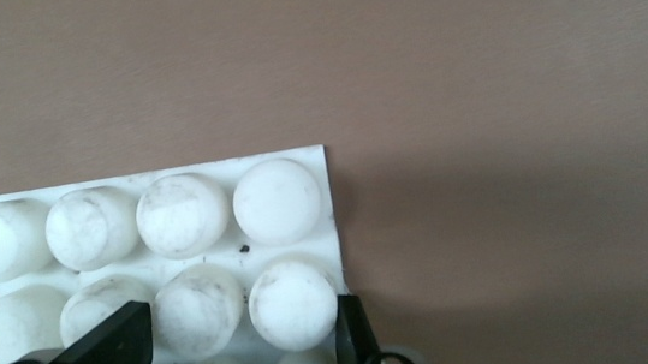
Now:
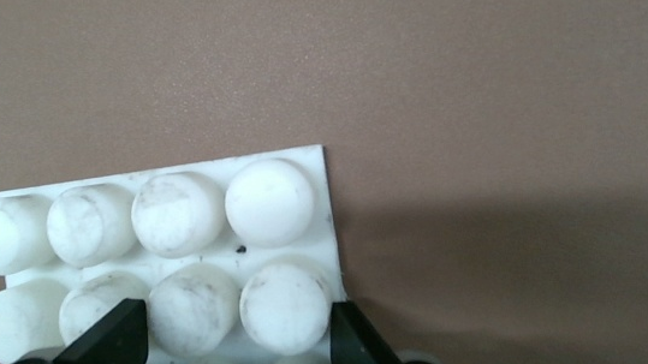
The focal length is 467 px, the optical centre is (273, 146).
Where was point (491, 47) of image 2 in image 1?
out of view
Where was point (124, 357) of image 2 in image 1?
on the gripper
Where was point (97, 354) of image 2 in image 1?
on the gripper
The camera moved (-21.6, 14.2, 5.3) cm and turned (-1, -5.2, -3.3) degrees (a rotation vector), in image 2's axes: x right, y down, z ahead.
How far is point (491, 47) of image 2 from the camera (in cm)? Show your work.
Same point in image 1: out of view, so can't triangulate
Depth by eye: about 14.5 cm
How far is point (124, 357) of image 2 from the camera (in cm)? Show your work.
Same point in image 1: it moves with the camera, so can't triangulate
Depth by eye: about 13.3 cm
